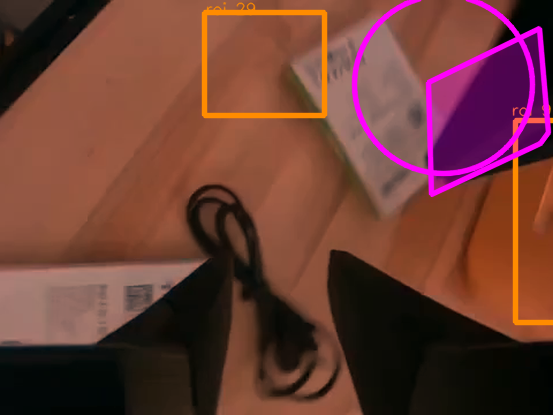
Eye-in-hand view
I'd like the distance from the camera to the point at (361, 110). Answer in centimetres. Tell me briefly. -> The point at (361, 110) sits about 25.1 cm away.
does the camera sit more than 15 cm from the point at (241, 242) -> yes
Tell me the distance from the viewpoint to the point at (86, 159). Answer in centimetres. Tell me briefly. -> Depth: 20.1 cm.
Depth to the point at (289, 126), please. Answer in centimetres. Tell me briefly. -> That's 25.6 cm.
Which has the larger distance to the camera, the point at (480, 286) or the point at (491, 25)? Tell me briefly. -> That's the point at (491, 25).
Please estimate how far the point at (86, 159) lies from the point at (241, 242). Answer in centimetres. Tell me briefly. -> Roughly 10.1 cm in a straight line.
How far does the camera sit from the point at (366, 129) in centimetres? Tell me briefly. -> I'd say 25.0 cm.
